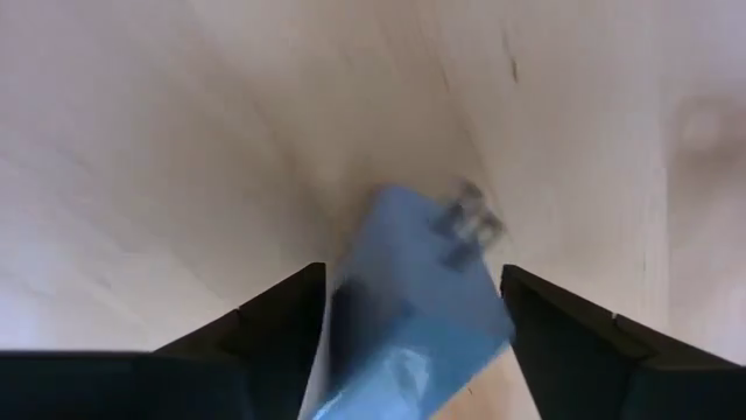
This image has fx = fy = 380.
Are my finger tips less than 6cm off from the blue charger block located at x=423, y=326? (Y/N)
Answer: Y
